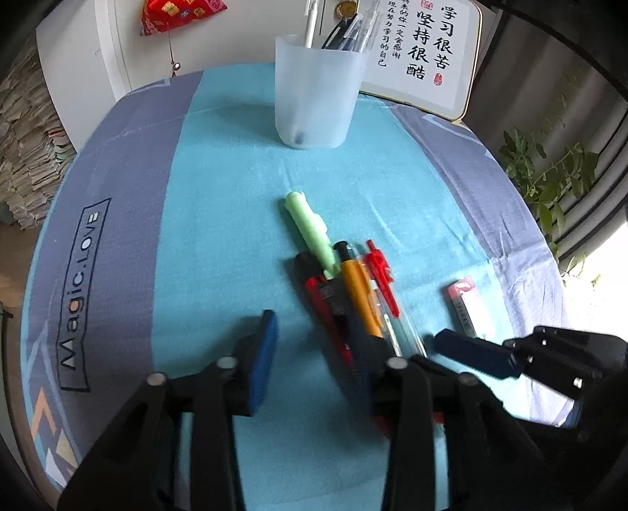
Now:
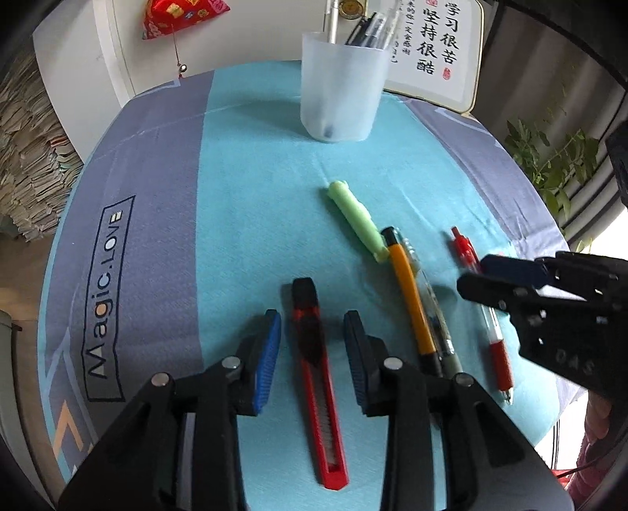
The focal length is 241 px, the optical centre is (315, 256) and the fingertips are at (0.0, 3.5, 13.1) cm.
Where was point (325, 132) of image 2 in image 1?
[296, 139]
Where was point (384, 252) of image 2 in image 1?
[335, 269]
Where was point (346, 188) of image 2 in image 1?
[302, 200]
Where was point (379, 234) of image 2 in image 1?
[331, 249]
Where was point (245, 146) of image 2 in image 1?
[217, 151]
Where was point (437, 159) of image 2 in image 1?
[417, 169]
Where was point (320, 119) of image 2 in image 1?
[292, 125]
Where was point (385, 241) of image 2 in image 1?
[337, 257]
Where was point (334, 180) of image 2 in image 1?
[294, 190]
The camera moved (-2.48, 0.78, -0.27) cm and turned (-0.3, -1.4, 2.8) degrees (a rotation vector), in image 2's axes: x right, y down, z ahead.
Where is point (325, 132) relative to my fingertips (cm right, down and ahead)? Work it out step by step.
In image 1: (296, 139)
Lens distortion: too large to triangulate
Depth by eye ≈ 19.2 cm
Right of the camera ≈ 0.9 cm
Down from the camera ≈ -10.9 cm
From the fingertips = (right, down, depth) - fingertips = (0.9, -10.9, 19.2) - (0.0, 3.5, 13.1) = (0.9, -14.4, 6.1) cm
Is that point where the fingertips would close? no
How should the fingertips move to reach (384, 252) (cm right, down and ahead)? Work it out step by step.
In image 1: (335, 269)
Lens distortion: small
Without the rotation = (335, 269) rotated by (0.3, 1.4, -2.8) degrees = (342, 267)
Disparity in x = 342 - 384 = -42 px
Pixels from centre = 342 - 315 = 27 px
Depth = (focal length * move right - pixels from centre * move ahead) / disparity = (241 * (-2.48) - 27 * (-0.27)) / (-42) = (-597.68 - (-7.29)) / (-42) = -590.39 / (-42) = 14.1 cm
Right of the camera ≈ 4.2 cm
Down from the camera ≈ -0.2 cm
From the fingertips = (right, down, depth) - fingertips = (4.2, -0.2, 14.1) - (0.0, 3.5, 13.1) = (4.2, -3.7, 1.0) cm
Is that point where the fingertips would close? no
